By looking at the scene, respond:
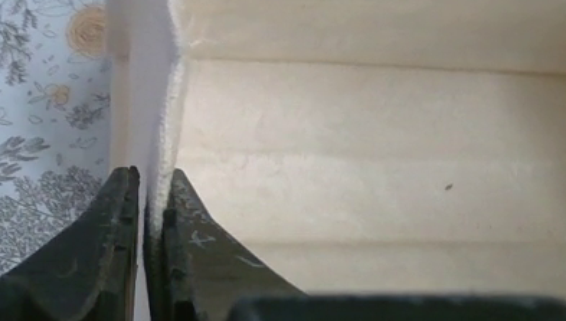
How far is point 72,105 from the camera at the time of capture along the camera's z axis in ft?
1.256

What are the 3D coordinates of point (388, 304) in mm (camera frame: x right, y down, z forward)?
(5, 8, 36)

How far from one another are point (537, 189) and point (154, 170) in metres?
0.328

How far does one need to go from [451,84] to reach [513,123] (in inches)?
1.70

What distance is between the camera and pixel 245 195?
36.1cm

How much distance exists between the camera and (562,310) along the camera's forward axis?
3.9cm

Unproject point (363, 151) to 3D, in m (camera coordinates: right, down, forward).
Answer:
(0.045, -0.006, 0.382)

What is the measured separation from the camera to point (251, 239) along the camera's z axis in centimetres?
35.9

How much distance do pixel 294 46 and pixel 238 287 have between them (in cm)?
27.3

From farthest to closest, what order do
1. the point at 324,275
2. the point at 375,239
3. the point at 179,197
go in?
the point at 375,239 > the point at 324,275 > the point at 179,197

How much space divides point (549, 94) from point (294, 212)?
16.9 cm

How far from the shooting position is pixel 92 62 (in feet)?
1.291

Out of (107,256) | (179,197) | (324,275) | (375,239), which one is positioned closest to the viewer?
(107,256)

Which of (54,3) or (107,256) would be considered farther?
(54,3)

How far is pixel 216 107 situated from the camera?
36.0 centimetres

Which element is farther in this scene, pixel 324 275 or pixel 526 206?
pixel 526 206

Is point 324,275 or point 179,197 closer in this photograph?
point 179,197

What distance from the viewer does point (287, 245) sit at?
361 mm

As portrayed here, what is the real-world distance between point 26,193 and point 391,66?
23.4 cm

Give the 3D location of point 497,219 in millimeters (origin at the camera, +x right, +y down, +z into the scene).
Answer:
(121, 33, 394)

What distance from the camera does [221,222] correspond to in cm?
35.5

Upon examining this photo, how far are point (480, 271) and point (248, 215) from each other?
0.129 metres

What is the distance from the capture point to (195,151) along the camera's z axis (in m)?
0.355
